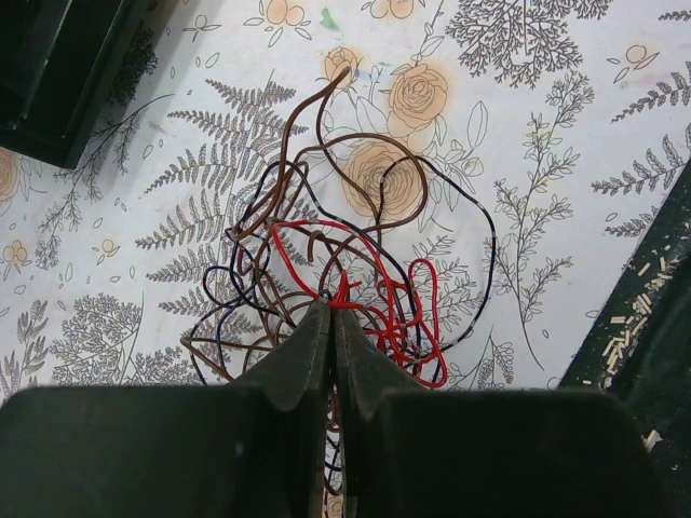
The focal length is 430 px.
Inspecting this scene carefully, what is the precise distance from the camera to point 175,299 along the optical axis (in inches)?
9.13

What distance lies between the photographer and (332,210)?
20.8 centimetres

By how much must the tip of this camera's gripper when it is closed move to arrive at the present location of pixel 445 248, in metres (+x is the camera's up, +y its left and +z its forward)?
(0.025, -0.052, 0.048)

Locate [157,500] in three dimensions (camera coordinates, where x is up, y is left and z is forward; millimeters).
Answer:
(-16, 12, 29)

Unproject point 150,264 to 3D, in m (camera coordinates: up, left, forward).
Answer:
(-0.001, 0.103, 0.234)

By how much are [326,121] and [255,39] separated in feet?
0.185

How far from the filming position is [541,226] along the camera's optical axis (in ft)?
0.615

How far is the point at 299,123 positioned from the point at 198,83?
60mm

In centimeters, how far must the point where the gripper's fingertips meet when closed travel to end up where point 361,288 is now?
6.1

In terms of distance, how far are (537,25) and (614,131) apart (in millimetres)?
57

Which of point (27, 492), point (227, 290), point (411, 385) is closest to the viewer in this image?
point (27, 492)

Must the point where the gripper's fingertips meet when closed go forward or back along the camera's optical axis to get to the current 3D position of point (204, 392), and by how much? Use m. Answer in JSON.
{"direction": "back", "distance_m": 0.114}

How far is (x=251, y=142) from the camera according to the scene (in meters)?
0.215

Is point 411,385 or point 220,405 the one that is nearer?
point 220,405

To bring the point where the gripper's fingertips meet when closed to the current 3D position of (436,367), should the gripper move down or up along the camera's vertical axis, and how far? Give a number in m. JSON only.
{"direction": "down", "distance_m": 0.032}

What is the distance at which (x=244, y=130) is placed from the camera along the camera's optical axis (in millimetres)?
215

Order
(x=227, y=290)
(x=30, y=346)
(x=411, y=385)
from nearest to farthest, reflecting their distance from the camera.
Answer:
(x=411, y=385) → (x=227, y=290) → (x=30, y=346)

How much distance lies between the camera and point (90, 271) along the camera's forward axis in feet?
0.797

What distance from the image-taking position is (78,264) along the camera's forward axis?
0.245 m

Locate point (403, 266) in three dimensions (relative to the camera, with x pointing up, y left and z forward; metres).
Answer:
(-0.002, -0.032, 0.203)

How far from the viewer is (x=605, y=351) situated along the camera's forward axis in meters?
0.201

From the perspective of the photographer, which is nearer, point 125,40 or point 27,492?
point 27,492

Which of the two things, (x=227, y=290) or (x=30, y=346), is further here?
(x=30, y=346)

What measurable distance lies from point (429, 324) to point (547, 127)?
0.102m

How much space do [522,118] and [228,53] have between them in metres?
0.146

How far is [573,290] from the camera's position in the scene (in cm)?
18.7

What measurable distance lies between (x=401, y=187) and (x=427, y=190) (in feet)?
0.060
